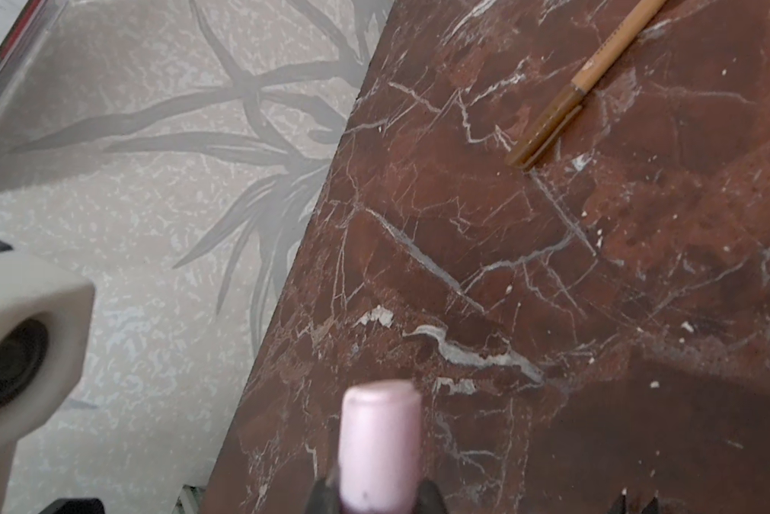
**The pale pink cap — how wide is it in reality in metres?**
Approximately 0.013 meters.

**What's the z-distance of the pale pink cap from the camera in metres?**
Around 0.080 meters.

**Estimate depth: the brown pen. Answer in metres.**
It's 0.312 meters away.

